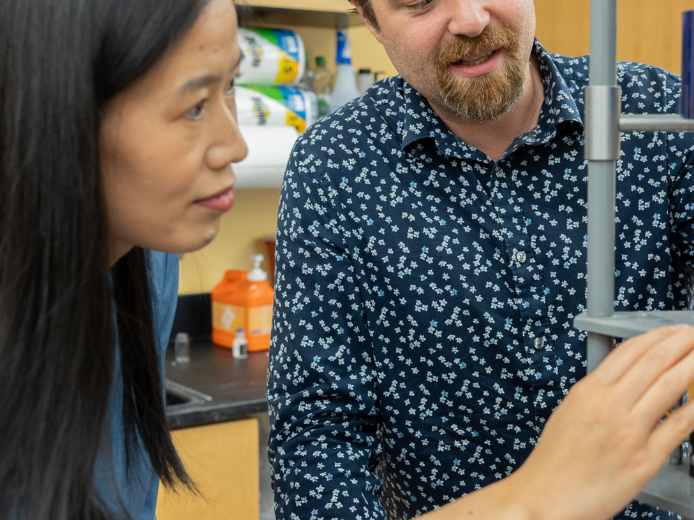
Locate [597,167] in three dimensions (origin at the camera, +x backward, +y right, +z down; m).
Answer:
(-0.74, 0.19, -0.07)

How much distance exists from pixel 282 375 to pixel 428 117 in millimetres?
343

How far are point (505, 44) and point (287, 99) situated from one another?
1.32 metres

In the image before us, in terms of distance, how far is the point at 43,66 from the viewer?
2.36 ft

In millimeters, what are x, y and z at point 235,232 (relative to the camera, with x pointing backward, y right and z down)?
(-2622, -280, -71)

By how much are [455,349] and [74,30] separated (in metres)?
0.59

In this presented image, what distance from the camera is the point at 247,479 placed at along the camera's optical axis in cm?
199

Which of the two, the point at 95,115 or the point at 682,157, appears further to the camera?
the point at 682,157

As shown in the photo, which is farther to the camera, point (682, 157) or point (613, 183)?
point (682, 157)

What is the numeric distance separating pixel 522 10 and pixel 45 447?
717 millimetres

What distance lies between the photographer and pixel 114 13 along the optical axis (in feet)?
2.39

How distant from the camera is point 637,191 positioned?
3.76 ft

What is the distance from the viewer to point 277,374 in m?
1.14

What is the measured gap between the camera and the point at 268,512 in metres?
2.19

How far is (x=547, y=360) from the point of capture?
1135mm

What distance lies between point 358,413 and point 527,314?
22 centimetres

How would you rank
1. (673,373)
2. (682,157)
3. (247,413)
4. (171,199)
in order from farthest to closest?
(247,413)
(682,157)
(171,199)
(673,373)

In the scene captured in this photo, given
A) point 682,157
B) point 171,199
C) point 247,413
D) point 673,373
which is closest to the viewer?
point 673,373

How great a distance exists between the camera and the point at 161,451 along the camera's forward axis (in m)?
1.02

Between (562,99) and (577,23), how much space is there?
1457mm

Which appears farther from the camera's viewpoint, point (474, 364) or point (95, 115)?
point (474, 364)

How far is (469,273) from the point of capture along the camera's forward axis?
45.2 inches

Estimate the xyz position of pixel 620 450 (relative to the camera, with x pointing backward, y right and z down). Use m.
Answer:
(-0.67, 0.18, 0.13)
